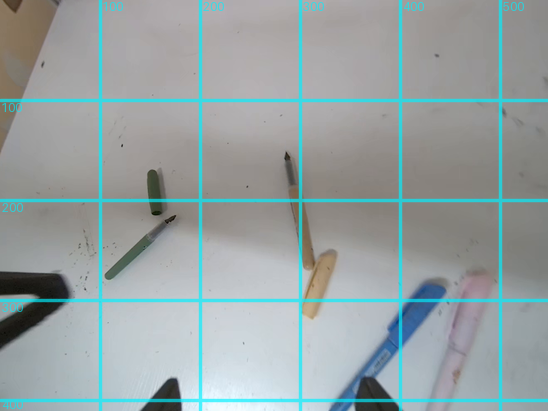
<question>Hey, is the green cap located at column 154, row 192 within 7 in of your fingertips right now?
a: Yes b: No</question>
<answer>b</answer>
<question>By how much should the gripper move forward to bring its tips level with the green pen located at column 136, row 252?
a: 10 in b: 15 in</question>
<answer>a</answer>
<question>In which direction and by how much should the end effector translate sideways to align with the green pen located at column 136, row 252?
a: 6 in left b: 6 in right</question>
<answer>a</answer>
